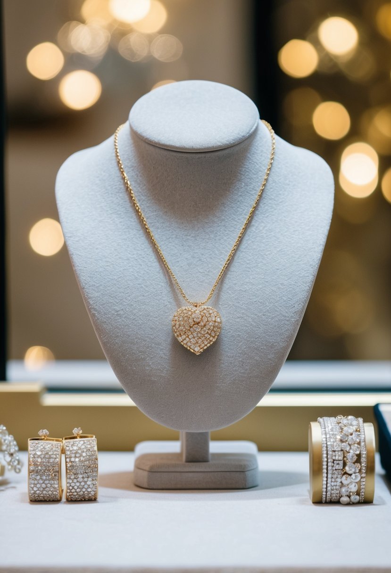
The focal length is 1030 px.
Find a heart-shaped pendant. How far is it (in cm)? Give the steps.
Position in the image: (196, 327)
Edge pixels: (172, 329), (220, 325)
Span in the image = sqrt((220 - 172)^2 + (329 - 325)^2) = 48 px
Physical span: about 3.0 cm
Depth = focal length * physical span / span in the image = 1030 * 3.0 / 48 = 64.4 cm
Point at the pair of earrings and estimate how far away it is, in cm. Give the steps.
Position in the image: (52, 467)
Edge pixels: (28, 475), (97, 459)
Span in the image = sqrt((97 - 28)^2 + (475 - 459)^2) = 71 px
Physical span: about 4.4 cm
Depth = focal length * physical span / span in the image = 1030 * 4.4 / 71 = 63.8 cm
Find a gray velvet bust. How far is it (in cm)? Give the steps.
Position in the image: (196, 238)
Edge pixels: (193, 81), (199, 430)
Span in the image = sqrt((199 - 193)^2 + (430 - 81)^2) = 349 px
Physical span: about 22.4 cm
Depth = focal length * physical span / span in the image = 1030 * 22.4 / 349 = 66.1 cm
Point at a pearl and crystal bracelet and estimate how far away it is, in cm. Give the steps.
Position in the image: (342, 460)
Edge pixels: (339, 415), (344, 504)
Span in the image = sqrt((344 - 339)^2 + (504 - 415)^2) = 89 px
Physical span: about 5.6 cm
Depth = focal length * physical span / span in the image = 1030 * 5.6 / 89 = 64.8 cm
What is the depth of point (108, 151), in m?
0.693
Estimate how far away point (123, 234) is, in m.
0.662
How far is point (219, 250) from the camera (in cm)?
66.1
